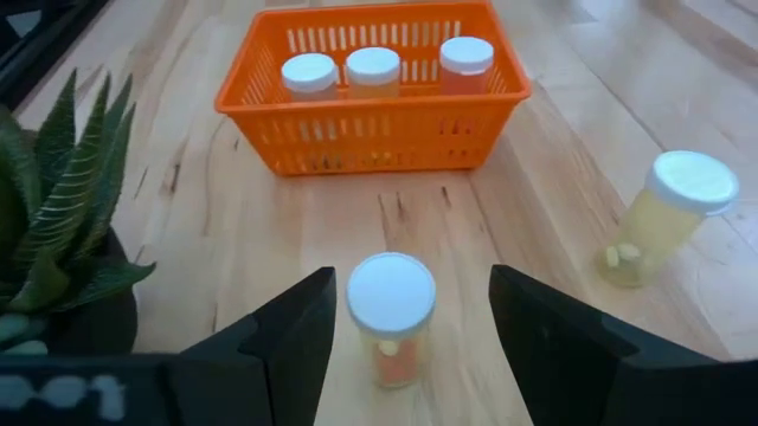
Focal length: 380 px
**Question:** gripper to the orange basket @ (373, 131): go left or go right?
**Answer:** left

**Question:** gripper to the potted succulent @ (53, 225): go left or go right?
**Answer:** left

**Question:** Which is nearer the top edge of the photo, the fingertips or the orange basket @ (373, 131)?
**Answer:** the orange basket @ (373, 131)

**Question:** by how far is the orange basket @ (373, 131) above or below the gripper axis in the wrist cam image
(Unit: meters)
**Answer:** 0.029 up

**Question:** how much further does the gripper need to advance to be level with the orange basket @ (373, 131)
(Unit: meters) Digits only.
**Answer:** 0.103

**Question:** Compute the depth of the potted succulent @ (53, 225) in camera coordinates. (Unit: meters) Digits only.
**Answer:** 0.103

